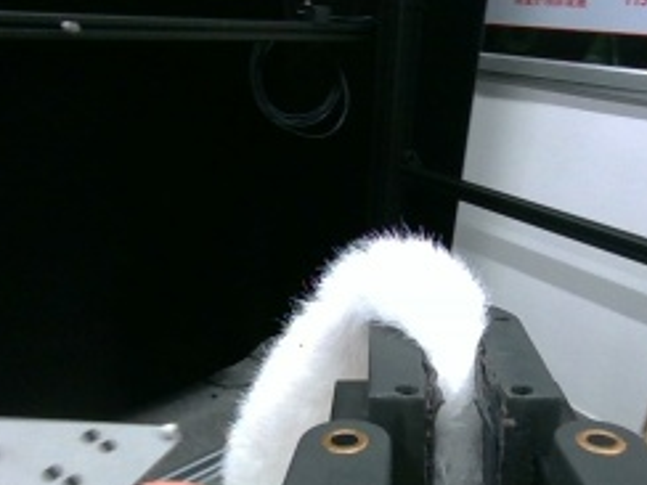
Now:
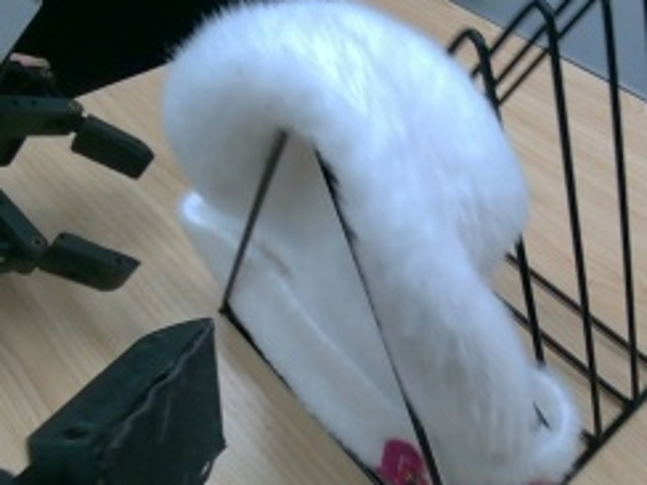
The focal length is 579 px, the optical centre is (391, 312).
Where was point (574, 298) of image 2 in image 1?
out of view
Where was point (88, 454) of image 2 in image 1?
on the gripper
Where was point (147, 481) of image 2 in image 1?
on the gripper
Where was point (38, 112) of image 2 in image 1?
out of view
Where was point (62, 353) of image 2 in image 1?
out of view
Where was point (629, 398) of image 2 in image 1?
out of view
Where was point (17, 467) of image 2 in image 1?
out of view
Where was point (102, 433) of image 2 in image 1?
on the gripper
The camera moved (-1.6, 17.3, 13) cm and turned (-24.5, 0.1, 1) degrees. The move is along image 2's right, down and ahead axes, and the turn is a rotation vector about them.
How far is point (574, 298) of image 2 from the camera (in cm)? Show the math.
In image 1: out of view, so can't triangulate
Depth ≈ 34.1 cm
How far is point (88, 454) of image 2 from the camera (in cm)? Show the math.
In image 1: it moves with the camera, so can't triangulate
Depth ≈ 6.1 cm
